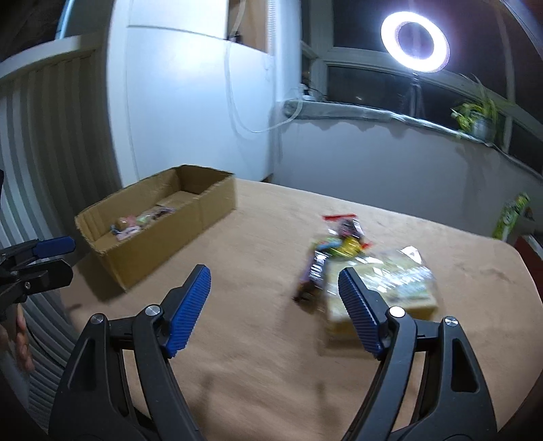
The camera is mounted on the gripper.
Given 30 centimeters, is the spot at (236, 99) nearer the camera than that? no
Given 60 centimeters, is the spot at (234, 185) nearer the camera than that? yes
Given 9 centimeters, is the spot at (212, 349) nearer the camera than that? no
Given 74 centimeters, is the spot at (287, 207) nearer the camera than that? yes
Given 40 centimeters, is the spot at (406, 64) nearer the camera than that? no
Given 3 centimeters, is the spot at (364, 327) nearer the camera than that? no
